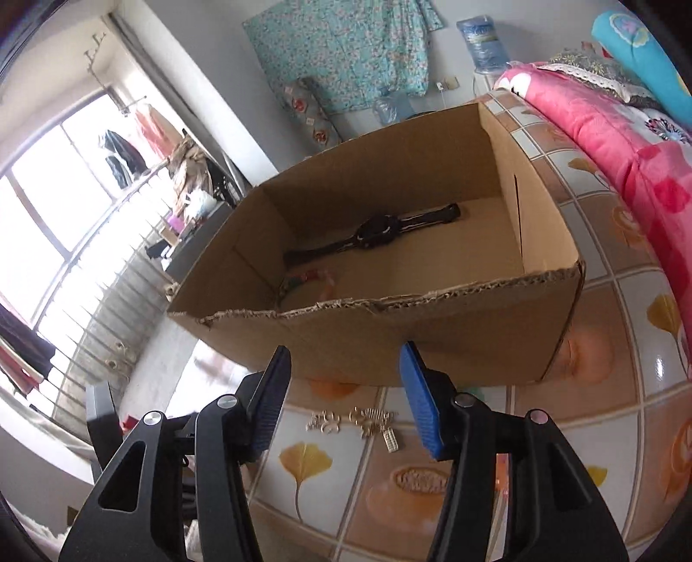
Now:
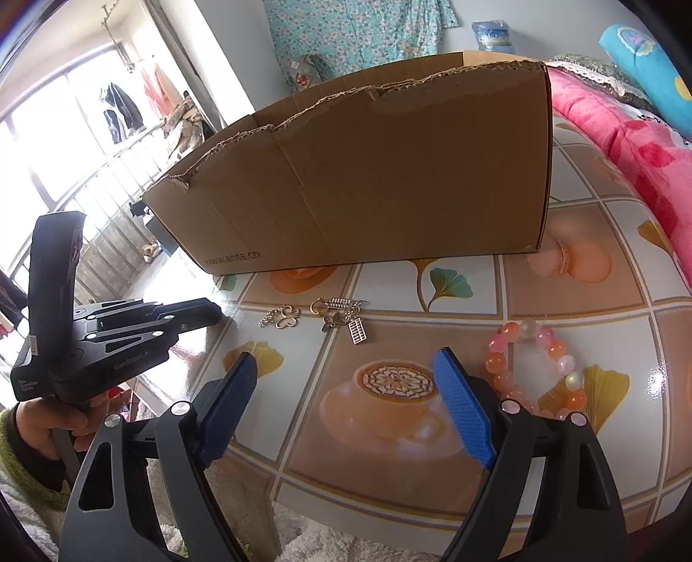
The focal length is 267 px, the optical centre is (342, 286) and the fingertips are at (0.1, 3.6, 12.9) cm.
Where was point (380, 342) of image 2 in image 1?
[409, 450]
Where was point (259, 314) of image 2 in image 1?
[305, 417]
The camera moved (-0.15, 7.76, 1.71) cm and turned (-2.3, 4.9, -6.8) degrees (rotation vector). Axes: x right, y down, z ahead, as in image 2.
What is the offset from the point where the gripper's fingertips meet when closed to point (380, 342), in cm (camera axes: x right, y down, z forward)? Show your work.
Same point in image 1: (409, 450)
Lens distortion: too large to triangulate
Depth by eye ≈ 14.0 cm
Right of the camera = (x - centre x) * depth / focal length = (380 - 342) * 14.0 / 267 = 2.0 cm
Down from the camera = (y - centre y) * depth / focal length = (342 - 286) * 14.0 / 267 = 2.9 cm
From the fingertips = (right, down, depth) - fingertips = (2.0, 2.9, 14.0) - (0.1, 3.6, 12.9) = (1.9, -0.7, 1.1) cm
Would closing now pinch that exact spot? maybe
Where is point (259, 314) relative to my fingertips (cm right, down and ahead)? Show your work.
Same point in image 1: (305, 417)
Lens distortion: too large to triangulate
Depth by eye ≈ 19.0 cm
Right of the camera ≈ -6.1 cm
Down from the camera ≈ 2.1 cm
From the fingertips = (right, down, depth) - fingertips = (-6.1, 2.1, 19.0) - (0.1, 3.6, 12.9) = (-6.2, -1.5, 6.1) cm
Would closing now pinch that exact spot? no
